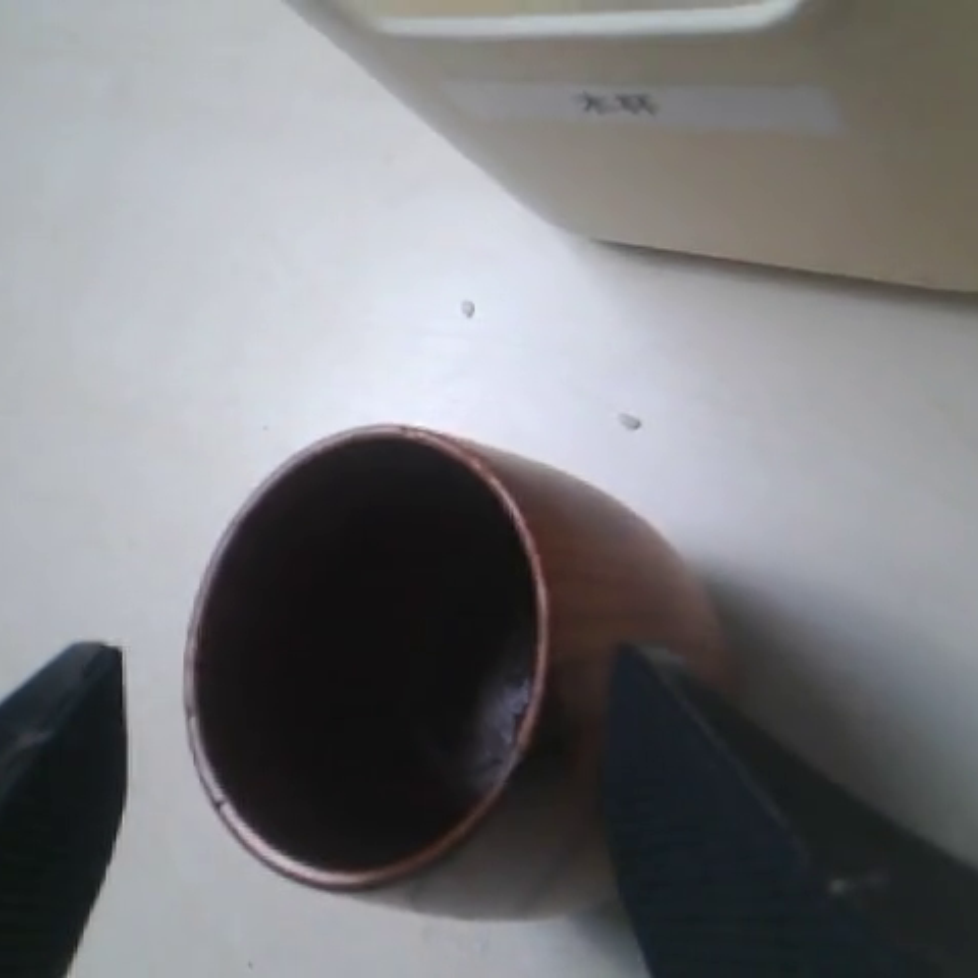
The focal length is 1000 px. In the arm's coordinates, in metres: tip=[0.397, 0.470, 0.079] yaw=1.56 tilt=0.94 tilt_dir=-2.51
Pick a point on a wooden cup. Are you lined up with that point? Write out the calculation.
Wooden cup: pixel (420, 600)
Going straight down, the gripper lands at: (677, 751)
Error right in the image ≈ -0.038 m
Error up in the image ≈ 0.028 m
Image right, in the arm's axes = (cos(yaw), sin(yaw)) = (cos(1.56), sin(1.56)) = (0.011, 1.000)
Image up, in the arm's axes = (-sin(yaw), cos(yaw)) = (-1.000, 0.011)
Move = error right × image right + error up × image up = -0.038 × (0.011, 1.000) + 0.028 × (-1.000, 0.011) = (-0.028, -0.038) m
Target = tip + move = (0.397, 0.470) + (-0.028, -0.038) = (0.369, 0.432) m
Distance to move = √((-0.028)² + (-0.038)²) = 0.047 m
Lined up (within 0.02 m)? 0.047 ≥ 0.02, so no
